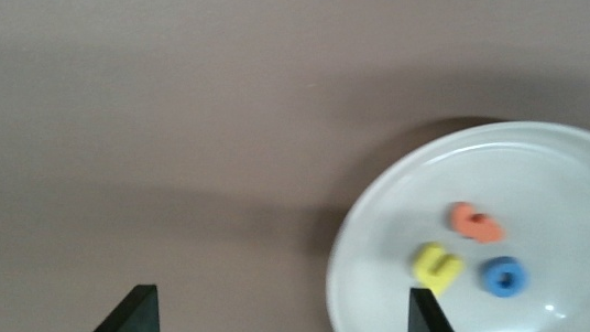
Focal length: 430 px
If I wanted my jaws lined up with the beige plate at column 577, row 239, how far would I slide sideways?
169 mm right
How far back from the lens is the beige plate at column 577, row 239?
around 254 mm
